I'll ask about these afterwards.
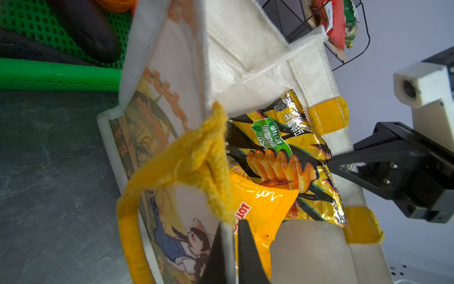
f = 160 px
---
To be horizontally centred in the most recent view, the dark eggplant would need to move right.
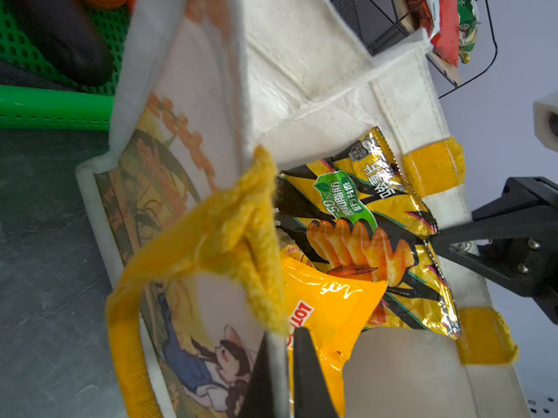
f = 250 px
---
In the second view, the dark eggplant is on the left.
